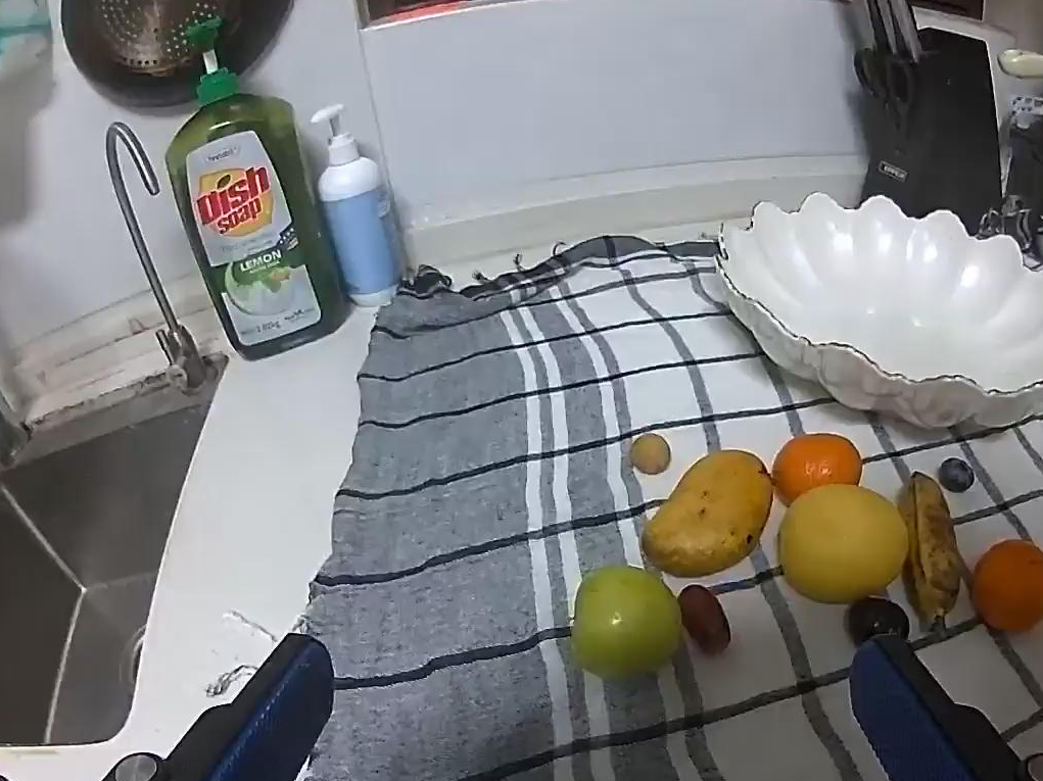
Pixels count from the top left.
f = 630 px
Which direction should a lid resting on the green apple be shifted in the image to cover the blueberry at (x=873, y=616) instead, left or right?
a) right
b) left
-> a
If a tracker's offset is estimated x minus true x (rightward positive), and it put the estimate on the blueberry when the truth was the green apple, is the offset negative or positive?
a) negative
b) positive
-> b
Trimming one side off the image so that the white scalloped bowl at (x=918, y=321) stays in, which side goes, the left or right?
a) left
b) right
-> a
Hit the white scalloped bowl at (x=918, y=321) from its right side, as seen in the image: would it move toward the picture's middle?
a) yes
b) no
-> a
